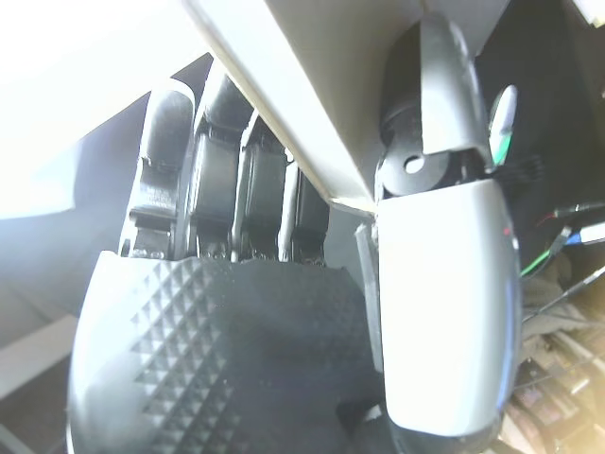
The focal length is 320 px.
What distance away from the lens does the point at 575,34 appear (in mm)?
719

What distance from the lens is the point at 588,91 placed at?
30.55 inches

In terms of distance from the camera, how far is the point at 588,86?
772 mm
